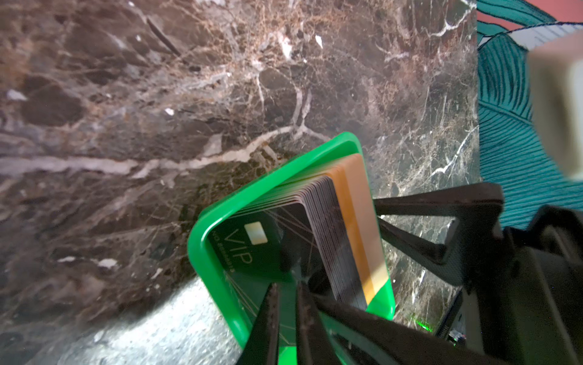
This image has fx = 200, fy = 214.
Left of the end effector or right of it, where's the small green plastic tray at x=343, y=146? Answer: right
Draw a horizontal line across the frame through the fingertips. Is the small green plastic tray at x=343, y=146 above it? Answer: yes
